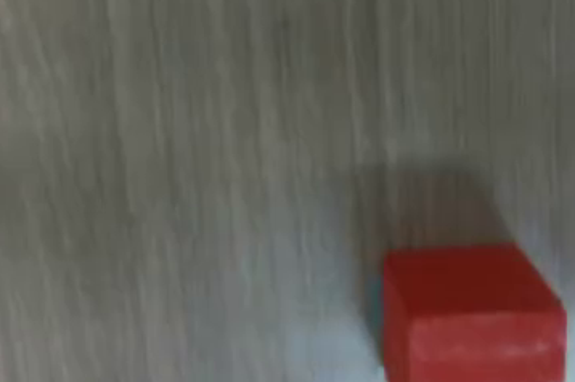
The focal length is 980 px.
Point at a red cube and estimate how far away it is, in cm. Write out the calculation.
Position in the image: (474, 321)
Opposite edges: (384, 354), (564, 345)
Apparent span = √((564 - 384)² + (354 - 345)²) = 180 px
Physical span ≈ 3.0 cm
Distance = focal length × physical span / apparent span = 980 × 3.0 / 180 = 16.3 cm
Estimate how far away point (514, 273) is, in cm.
16.4
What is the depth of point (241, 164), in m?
0.17
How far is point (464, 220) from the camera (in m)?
0.17
